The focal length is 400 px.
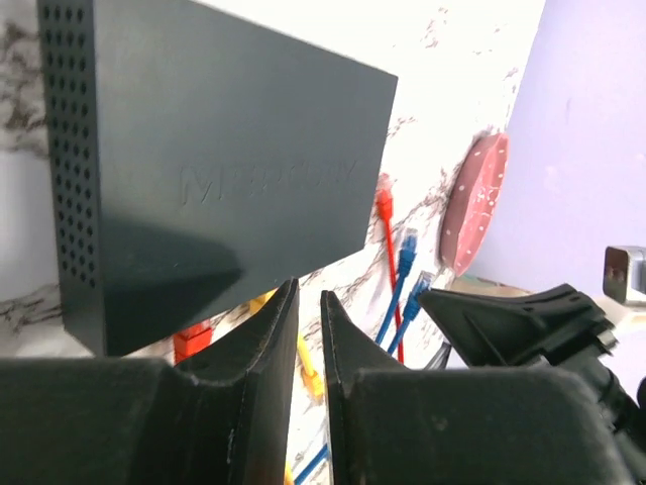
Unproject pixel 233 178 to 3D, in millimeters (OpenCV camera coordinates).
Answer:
(-31, -23, 131)

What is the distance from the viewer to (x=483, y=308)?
0.307 metres

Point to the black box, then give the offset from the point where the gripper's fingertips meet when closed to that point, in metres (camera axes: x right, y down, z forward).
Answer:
(222, 152), offset (-0.026, -0.049, -0.025)

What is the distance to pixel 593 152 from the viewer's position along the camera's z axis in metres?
0.592

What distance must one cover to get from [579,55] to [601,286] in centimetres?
35.5

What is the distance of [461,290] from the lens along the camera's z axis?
0.629 m

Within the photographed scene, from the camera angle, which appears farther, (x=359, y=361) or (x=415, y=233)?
(x=415, y=233)

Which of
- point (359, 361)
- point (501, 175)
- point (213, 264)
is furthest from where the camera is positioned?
point (501, 175)

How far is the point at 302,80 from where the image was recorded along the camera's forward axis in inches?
5.68

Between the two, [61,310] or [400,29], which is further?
[400,29]

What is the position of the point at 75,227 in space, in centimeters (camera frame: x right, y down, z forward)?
(-6.8, -0.5, 10.6)

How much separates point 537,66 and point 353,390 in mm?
715

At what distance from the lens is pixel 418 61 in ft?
0.907

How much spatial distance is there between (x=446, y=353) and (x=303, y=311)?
62.0 centimetres

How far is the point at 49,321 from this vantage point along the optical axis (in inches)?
4.75

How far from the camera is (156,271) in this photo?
0.117m

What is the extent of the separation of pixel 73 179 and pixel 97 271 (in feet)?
0.080

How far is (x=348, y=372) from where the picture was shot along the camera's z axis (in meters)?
0.074
